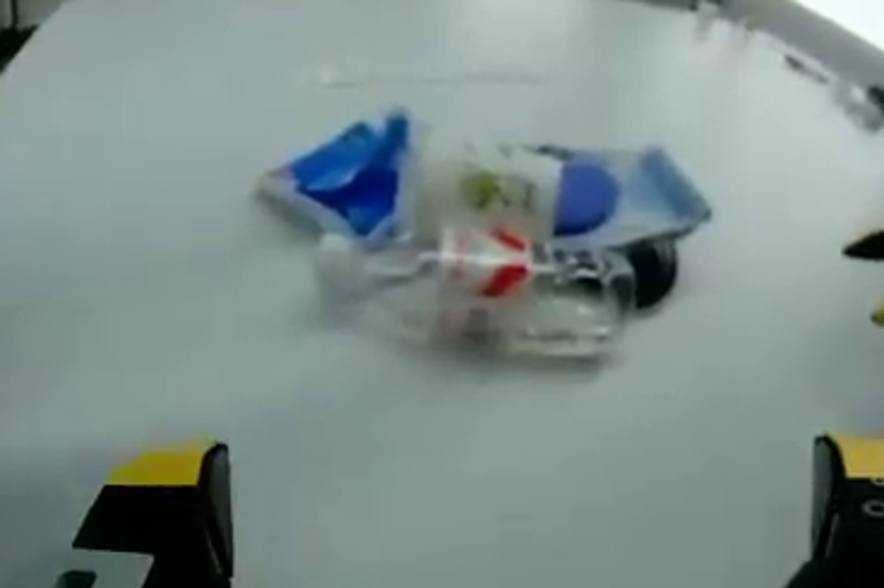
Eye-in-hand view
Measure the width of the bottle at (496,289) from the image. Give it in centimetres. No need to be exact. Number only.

6

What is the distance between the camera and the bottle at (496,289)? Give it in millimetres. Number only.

259

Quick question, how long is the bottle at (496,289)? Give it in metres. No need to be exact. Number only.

0.18

